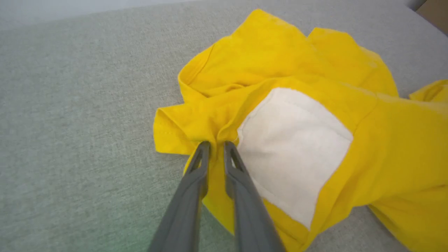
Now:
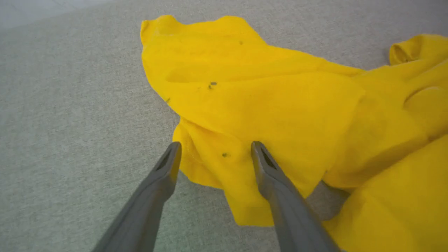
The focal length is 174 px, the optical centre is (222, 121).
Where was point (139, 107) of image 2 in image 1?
[58, 129]
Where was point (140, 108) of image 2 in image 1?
[59, 130]
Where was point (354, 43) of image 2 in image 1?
hidden
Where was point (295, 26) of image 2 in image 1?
hidden
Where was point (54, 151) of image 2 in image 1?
out of view
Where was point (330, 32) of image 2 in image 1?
hidden
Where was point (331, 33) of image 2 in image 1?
hidden
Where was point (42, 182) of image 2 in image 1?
out of view
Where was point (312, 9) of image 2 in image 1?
hidden
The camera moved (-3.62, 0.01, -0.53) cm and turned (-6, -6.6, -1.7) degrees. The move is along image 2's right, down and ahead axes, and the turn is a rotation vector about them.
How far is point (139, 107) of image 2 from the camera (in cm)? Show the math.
In image 1: (58, 129)
Lens distortion: too large to triangulate
Depth by eye ~ 13.5 cm
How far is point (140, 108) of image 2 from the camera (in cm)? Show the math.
In image 1: (59, 130)
Lens distortion: too large to triangulate
Depth by eye ~ 13.5 cm
